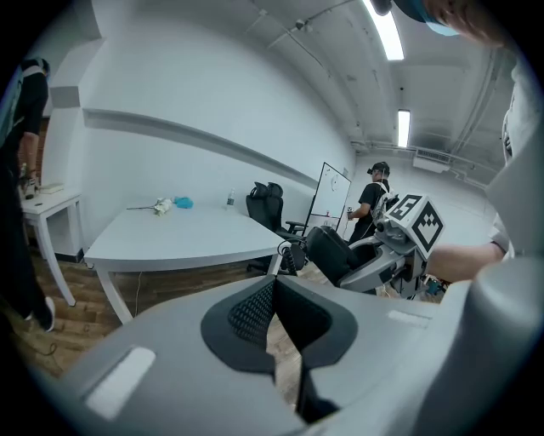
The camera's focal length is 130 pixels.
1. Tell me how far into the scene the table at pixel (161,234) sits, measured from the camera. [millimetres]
About 492 mm
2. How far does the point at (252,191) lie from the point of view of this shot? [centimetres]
About 139.6 cm
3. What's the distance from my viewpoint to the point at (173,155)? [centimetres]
About 104.1 cm
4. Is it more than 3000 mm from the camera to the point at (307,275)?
No
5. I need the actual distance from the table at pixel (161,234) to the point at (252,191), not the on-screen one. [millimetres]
About 1018 mm
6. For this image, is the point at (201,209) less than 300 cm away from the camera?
Yes
